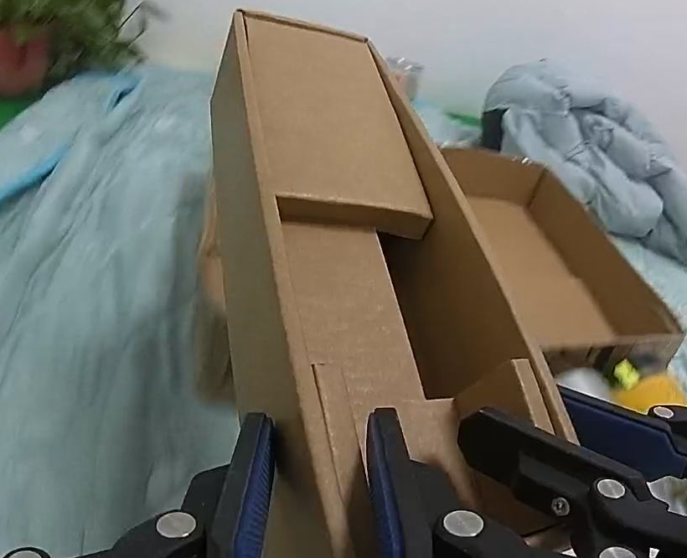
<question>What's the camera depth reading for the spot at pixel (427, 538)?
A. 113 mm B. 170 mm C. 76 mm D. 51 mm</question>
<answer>C</answer>
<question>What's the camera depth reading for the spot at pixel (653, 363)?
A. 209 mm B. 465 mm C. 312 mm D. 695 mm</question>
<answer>B</answer>
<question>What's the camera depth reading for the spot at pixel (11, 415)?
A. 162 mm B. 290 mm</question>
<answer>B</answer>
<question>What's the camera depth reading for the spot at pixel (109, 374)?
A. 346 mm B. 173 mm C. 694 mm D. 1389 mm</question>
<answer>A</answer>
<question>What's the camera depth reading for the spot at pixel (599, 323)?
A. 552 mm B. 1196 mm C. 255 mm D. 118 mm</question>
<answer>A</answer>
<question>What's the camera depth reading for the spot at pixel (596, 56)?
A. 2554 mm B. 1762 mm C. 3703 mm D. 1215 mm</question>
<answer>D</answer>
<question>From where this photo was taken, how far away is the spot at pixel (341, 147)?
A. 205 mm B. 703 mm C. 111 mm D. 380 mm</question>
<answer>A</answer>
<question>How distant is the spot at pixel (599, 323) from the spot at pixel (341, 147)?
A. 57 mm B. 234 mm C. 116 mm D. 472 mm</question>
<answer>D</answer>
